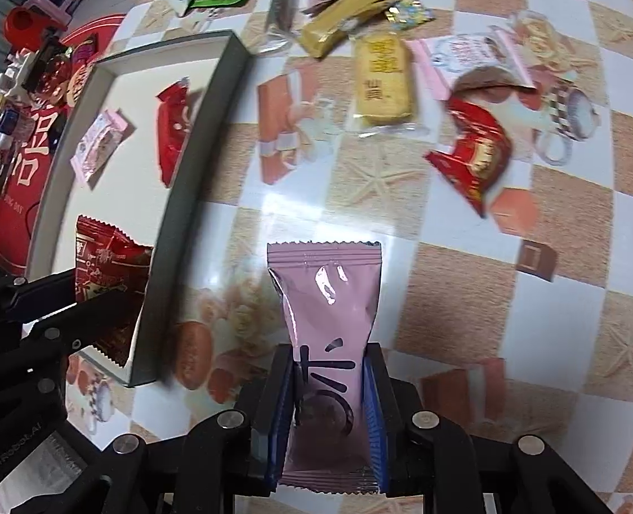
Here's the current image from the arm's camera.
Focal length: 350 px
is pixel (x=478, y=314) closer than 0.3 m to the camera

yes

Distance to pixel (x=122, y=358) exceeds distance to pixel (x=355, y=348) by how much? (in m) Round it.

around 0.06 m

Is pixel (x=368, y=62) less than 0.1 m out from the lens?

no

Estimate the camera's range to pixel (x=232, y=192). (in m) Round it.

around 0.25 m

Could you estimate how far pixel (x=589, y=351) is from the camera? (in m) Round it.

around 0.16 m

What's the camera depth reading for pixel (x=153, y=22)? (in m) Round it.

around 0.33 m

